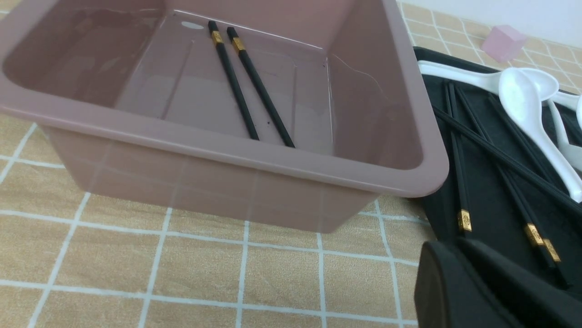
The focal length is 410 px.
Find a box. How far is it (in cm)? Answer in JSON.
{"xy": [254, 160], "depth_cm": 17.6}
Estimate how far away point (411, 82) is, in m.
0.263
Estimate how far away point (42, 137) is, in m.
0.261
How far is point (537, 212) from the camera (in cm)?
34.1
